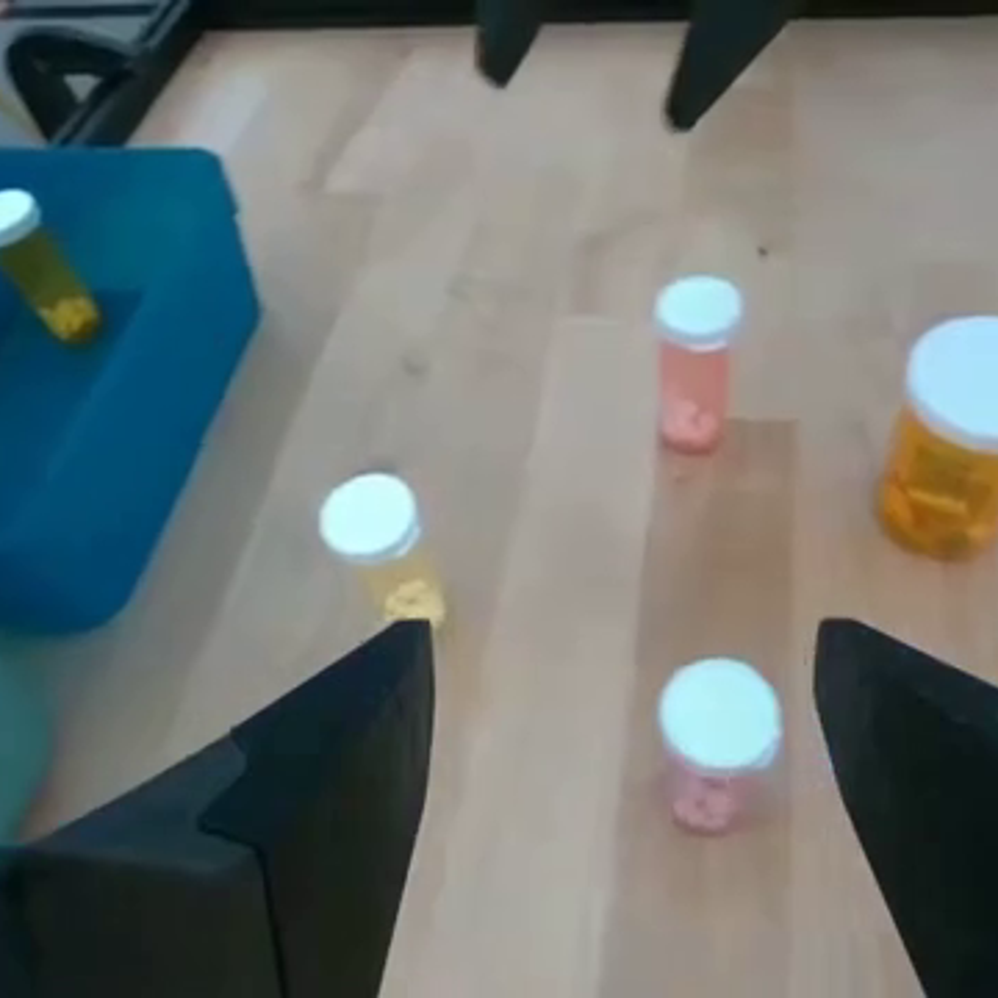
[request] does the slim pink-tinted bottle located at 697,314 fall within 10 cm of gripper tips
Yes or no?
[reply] No
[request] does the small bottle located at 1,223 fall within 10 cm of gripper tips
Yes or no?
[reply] No
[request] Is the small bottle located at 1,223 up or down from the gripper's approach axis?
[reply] Up
